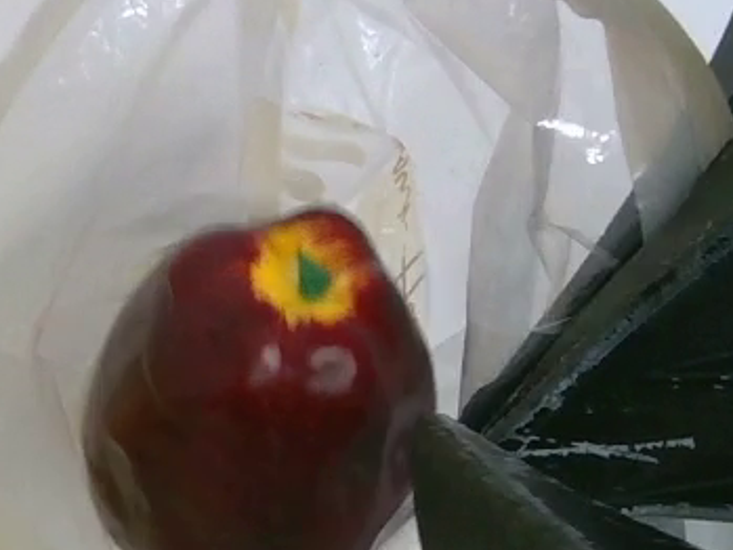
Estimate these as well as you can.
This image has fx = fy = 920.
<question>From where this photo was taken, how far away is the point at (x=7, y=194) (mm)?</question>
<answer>368 mm</answer>
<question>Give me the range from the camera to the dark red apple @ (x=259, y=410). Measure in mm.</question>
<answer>148 mm</answer>
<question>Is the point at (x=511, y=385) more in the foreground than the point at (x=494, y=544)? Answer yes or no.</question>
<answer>No</answer>
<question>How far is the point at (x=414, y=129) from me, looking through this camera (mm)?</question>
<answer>434 mm</answer>
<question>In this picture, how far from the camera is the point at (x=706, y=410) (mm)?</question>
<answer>142 mm</answer>
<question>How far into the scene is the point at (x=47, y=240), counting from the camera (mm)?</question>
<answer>371 mm</answer>
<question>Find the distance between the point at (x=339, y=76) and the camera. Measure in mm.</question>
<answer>426 mm</answer>
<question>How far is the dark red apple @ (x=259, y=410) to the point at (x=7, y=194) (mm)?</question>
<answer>264 mm</answer>
